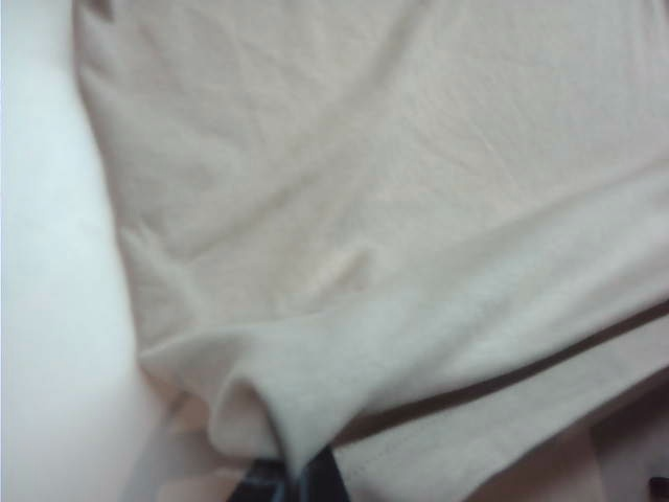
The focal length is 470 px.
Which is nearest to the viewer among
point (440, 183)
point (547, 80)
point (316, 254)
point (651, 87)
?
point (316, 254)

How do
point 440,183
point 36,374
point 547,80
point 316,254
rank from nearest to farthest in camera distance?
point 36,374 < point 316,254 < point 440,183 < point 547,80

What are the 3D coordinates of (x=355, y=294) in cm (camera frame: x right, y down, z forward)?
(0.6, 2.0, 21.9)

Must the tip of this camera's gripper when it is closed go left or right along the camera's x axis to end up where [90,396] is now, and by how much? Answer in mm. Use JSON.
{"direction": "left", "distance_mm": 80}

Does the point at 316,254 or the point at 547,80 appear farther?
the point at 547,80

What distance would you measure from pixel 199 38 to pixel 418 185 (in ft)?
0.43

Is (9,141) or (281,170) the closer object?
(9,141)

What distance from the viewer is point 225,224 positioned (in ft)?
0.68

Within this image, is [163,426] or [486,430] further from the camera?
[486,430]

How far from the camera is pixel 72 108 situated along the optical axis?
0.626 feet

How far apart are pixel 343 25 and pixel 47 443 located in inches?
9.43

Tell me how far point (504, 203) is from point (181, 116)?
18.7 cm

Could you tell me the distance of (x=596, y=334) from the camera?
0.27 meters

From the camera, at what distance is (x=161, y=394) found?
17.9 centimetres

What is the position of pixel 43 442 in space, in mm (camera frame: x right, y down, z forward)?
(-101, 64, 159)

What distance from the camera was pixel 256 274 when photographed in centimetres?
20.7

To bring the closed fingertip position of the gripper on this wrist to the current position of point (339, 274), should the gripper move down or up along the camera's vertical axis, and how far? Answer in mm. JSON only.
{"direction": "up", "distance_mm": 27}

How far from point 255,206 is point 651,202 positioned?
29.1 cm

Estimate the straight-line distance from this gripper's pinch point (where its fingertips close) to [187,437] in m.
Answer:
0.10

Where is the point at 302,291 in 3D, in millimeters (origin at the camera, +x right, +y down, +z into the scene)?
(-18, 18, 213)

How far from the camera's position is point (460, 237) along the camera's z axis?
0.26 metres

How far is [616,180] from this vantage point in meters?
0.34

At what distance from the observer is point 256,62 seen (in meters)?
0.23

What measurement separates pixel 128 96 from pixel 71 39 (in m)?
0.03

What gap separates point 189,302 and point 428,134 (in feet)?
0.54

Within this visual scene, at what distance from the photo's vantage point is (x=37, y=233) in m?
0.17

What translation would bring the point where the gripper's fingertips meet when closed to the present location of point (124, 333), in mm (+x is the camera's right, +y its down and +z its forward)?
(-73, -8, 84)
